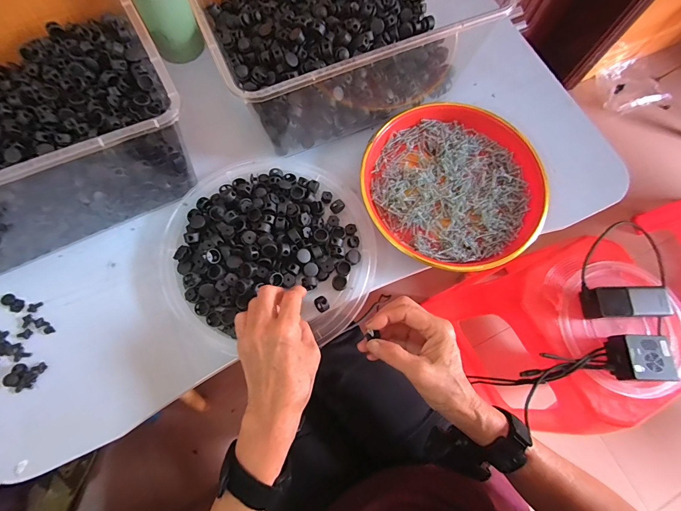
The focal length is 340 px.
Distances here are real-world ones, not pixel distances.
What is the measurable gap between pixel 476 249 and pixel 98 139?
1.266ft

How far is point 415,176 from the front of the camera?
1.387 ft

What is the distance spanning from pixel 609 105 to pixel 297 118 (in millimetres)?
1592

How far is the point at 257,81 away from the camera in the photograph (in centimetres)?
40.0

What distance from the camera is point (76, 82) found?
0.386 m

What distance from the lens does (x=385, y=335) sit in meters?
0.361

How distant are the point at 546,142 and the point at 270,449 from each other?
0.525m

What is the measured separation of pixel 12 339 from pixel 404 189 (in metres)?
0.453

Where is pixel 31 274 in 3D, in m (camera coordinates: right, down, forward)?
(-0.335, 0.021, 0.364)

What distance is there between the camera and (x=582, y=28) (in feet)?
4.220

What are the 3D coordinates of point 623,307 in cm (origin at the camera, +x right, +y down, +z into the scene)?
(49.5, 9.1, 59.3)

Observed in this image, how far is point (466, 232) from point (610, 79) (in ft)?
4.907

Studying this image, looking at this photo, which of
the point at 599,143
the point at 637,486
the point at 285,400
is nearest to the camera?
the point at 285,400

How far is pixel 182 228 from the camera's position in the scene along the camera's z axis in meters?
0.385

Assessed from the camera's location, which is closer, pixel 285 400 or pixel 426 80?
pixel 285 400

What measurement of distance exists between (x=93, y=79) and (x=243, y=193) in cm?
21.3

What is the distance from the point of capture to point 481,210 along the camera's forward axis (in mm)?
415

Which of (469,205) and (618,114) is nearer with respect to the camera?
(469,205)

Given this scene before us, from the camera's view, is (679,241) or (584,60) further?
(584,60)

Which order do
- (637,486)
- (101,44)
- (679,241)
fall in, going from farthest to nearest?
(679,241) > (637,486) > (101,44)

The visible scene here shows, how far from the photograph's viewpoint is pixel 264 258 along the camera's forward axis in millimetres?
370

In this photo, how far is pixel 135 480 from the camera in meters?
0.938

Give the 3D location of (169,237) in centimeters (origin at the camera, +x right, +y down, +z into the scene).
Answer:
(-19.5, -2.1, 38.3)
